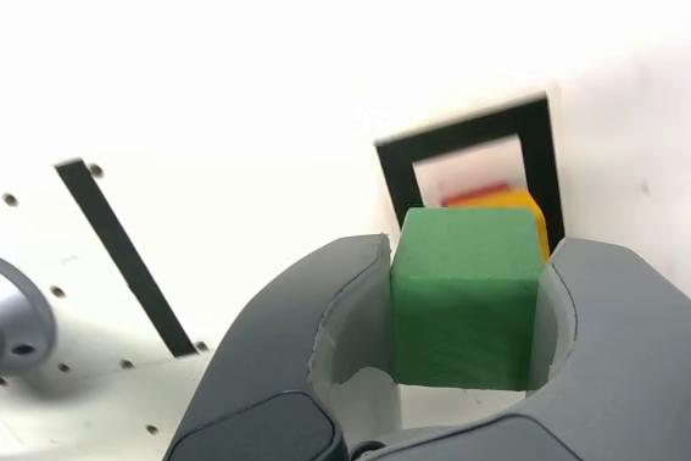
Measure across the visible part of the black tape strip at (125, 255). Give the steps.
Actual span ~ 14.8 cm
Endpoints: (67, 162), (188, 354)
Span in the image = sqrt((188 - 67)**2 + (354 - 162)**2) = 227 px
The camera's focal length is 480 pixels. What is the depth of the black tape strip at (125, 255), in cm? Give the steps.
Depth = focal length * actual span / span in the image = 480 * 14.8 / 227 = 31.3 cm
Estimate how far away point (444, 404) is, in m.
0.361
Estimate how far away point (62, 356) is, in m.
0.357
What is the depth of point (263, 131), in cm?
27.0
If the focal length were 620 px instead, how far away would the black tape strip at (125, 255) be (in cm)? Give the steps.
Depth = focal length * actual span / span in the image = 620 * 14.8 / 227 = 40.4 cm
